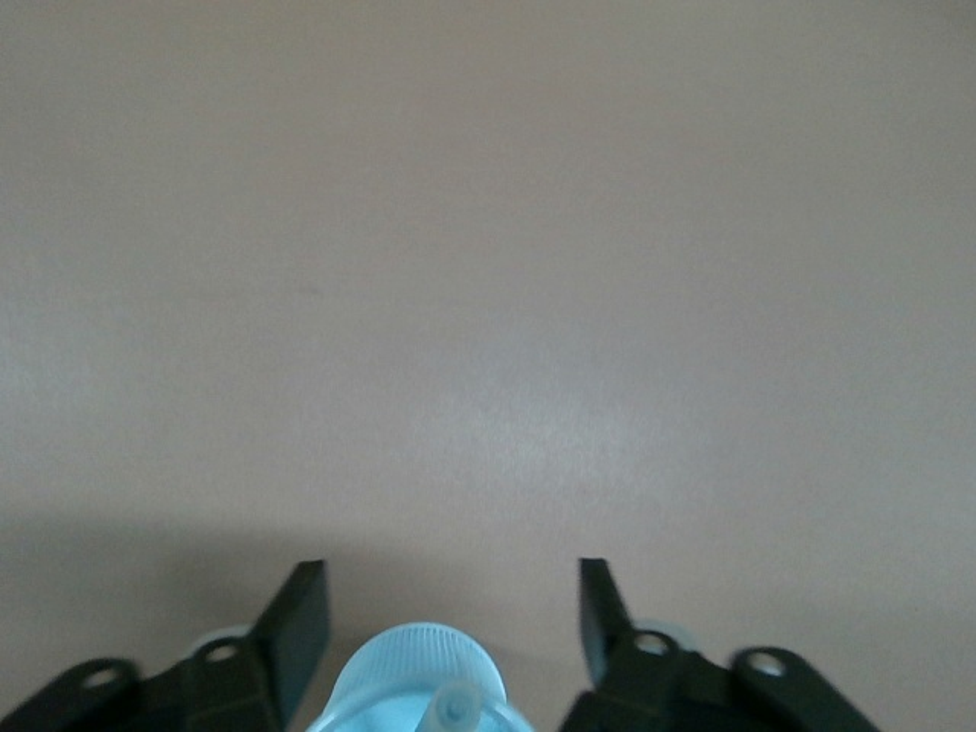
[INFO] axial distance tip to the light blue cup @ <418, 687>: 3.8 centimeters
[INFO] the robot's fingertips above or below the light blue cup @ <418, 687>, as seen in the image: above
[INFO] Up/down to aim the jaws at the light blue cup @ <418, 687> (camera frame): down
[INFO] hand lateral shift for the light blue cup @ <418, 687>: 1.5 centimeters to the left
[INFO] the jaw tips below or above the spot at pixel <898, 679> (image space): above
